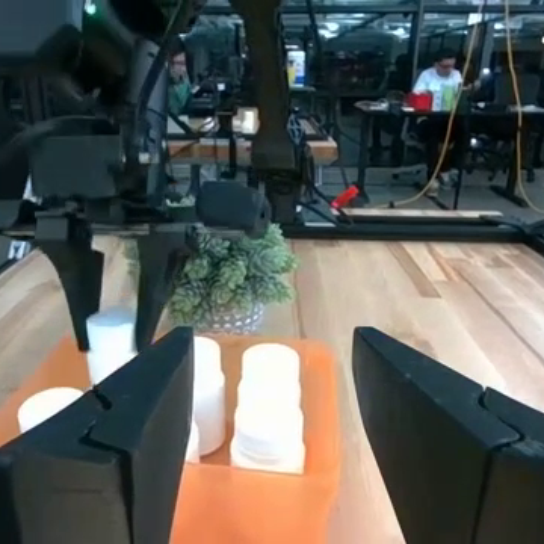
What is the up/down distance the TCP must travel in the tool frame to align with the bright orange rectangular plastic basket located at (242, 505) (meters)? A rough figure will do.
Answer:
Down 0.13 m
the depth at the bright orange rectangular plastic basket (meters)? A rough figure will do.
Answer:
About 0.23 m
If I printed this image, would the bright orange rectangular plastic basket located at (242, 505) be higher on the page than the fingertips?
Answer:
No
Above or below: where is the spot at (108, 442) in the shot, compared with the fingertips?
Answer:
Below
